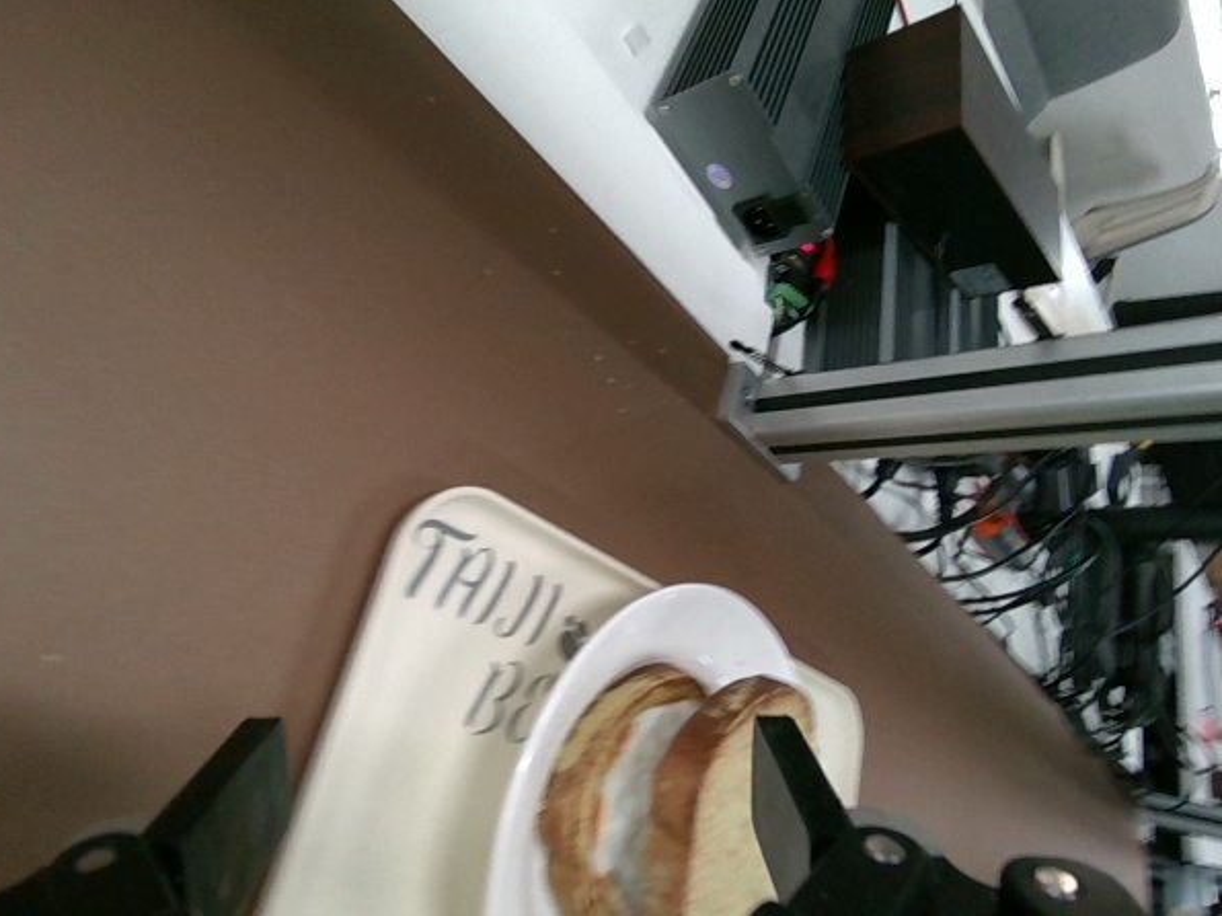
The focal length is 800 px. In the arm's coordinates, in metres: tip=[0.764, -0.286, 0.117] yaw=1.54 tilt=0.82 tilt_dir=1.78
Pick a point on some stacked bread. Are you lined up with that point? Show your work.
Stacked bread: at (672, 783)
Going straight down, the gripper lands at: (259, 658)
Offset right in the image ≈ 0.132 m
Offset up in the image ≈ -0.059 m
Image right, in the arm's axes = (cos(yaw), sin(yaw)) = (cos(1.54), sin(1.54)) = (0.031, 1.000)
Image up, in the arm's axes = (-sin(yaw), cos(yaw)) = (-1.000, 0.031)
Move = offset right * image right + offset up * image up = 0.132 * (0.031, 1.000) + (-0.059) * (-1.000, 0.031) = (0.063, 0.130) m
Goal = tip + move = (0.764, -0.286) + (0.063, 0.130) = (0.827, -0.156) m
Length of the move = sqrt(0.063^2 + 0.130^2) = 0.144 m
Lined up (within 0.02 m)? 0.144 >= 0.02, so no
